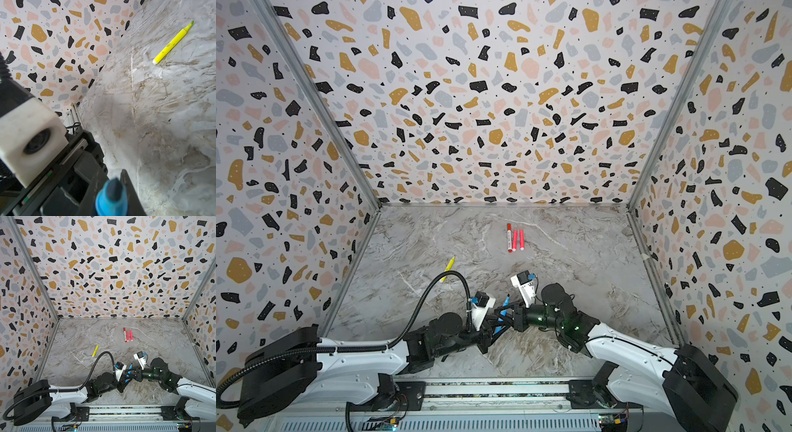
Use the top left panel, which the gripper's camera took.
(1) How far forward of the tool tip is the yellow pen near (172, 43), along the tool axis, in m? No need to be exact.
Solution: 0.28 m along the approach axis.
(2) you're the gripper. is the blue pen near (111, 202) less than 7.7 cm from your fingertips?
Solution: yep
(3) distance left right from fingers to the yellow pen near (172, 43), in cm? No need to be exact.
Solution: It's 16 cm to the right.
